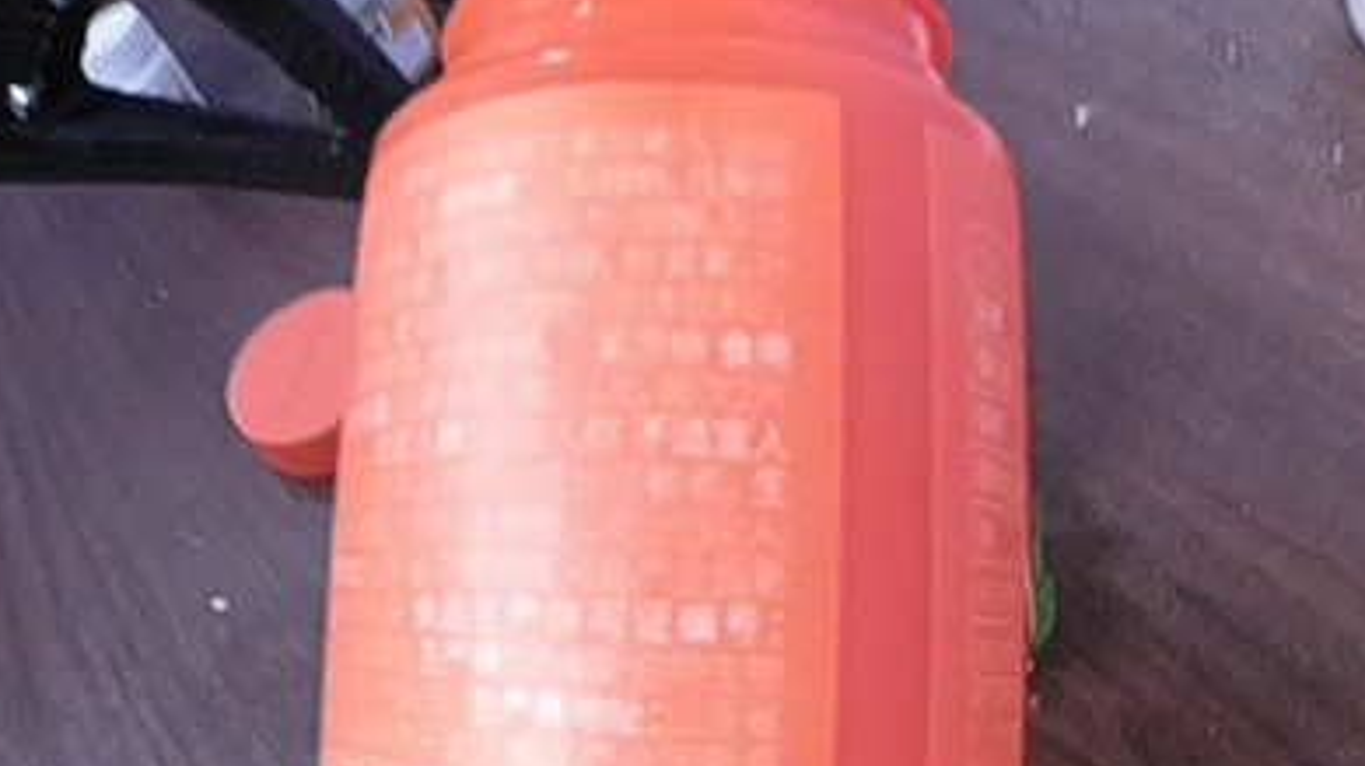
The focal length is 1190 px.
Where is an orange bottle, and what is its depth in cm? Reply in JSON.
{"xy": [680, 575], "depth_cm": 6.6}
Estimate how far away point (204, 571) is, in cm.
30.2
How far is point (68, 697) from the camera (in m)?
0.289
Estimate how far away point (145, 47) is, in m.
0.399
